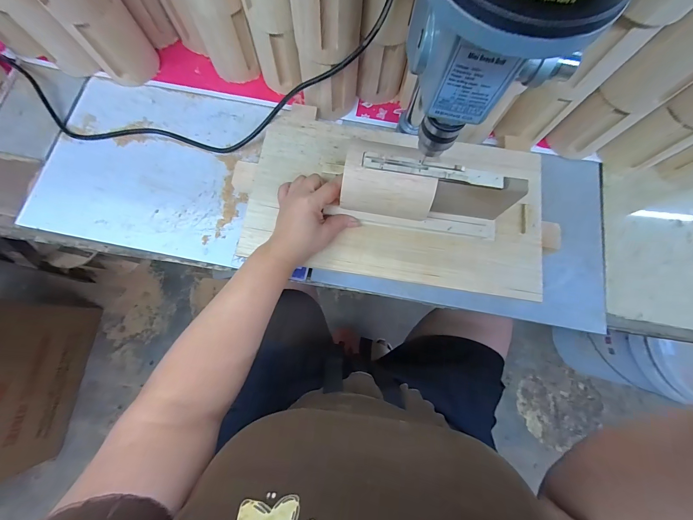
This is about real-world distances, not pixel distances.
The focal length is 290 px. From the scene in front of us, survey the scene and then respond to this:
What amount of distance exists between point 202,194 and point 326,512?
1.301 ft

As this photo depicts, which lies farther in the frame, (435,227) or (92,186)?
(92,186)

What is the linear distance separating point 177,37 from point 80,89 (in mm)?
170

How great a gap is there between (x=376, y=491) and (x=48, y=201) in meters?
0.539

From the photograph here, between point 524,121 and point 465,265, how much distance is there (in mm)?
221

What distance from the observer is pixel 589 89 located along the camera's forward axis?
1.138ft

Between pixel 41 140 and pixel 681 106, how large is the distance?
83.9cm

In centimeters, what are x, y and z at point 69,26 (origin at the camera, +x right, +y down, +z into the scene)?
(-35.3, -29.8, 37.1)

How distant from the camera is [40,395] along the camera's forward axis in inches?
32.86

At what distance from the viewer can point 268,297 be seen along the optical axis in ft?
1.002

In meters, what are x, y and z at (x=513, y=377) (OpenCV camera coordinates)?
(0.580, 0.407, 1.010)

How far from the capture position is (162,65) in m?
0.471

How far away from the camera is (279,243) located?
1.035ft

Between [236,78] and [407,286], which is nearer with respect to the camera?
[407,286]

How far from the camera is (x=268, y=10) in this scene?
34.5 cm

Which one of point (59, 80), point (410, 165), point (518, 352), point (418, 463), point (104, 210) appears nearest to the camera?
point (418, 463)

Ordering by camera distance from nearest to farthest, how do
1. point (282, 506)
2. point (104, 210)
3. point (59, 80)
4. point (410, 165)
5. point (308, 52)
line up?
point (282, 506) → point (410, 165) → point (308, 52) → point (104, 210) → point (59, 80)

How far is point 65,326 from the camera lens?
2.829ft

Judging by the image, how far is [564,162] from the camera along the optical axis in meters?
0.453

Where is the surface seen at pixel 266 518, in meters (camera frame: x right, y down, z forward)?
(-0.042, 0.135, 0.152)

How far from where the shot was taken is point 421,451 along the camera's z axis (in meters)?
0.201

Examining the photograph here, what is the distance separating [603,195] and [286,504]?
21.68 inches

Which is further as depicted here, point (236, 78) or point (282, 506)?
point (236, 78)
